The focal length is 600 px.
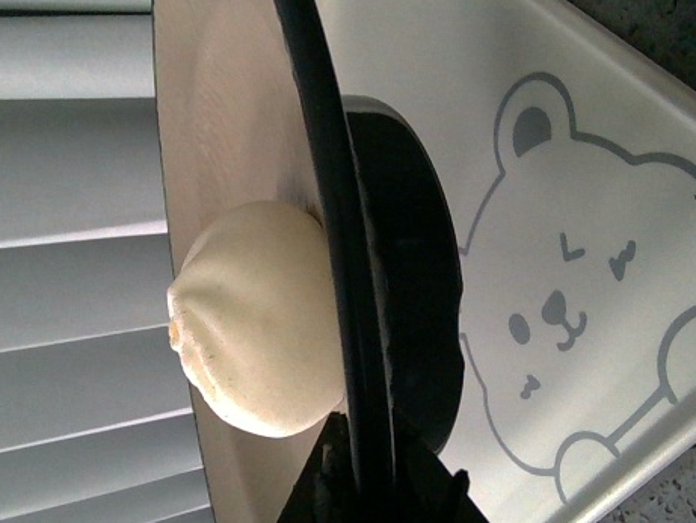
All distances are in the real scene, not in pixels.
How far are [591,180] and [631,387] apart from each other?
5.3 centimetres

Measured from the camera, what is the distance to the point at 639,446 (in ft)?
0.492

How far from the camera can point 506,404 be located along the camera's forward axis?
0.652ft

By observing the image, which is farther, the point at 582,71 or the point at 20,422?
the point at 20,422

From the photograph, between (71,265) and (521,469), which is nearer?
(521,469)

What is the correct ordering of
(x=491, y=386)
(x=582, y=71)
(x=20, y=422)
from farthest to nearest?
(x=20, y=422) → (x=491, y=386) → (x=582, y=71)

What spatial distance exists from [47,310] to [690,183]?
17.71 inches

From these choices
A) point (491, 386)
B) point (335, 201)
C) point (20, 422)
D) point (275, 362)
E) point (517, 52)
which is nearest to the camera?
point (335, 201)

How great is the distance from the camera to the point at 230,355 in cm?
13.6

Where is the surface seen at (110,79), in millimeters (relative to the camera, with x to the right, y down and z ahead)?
(-132, -101, 330)

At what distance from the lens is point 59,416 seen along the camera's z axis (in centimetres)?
55.6

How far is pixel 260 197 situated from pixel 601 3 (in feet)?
0.348

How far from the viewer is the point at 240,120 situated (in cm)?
18.5

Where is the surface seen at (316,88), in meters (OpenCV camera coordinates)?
(-0.004, -0.021, 0.073)

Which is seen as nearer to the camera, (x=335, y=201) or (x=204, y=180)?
(x=335, y=201)

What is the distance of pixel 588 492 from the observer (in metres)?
0.166

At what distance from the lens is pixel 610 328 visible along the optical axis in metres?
0.157

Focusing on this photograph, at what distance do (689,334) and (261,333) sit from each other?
3.67 inches

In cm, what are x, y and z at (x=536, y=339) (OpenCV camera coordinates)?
(5.6, 2.3, 18.3)

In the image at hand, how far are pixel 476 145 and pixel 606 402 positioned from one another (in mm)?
90

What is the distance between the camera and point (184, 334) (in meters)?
0.141

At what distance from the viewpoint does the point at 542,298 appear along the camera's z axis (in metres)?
0.179

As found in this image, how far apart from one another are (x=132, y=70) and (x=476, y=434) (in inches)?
10.29
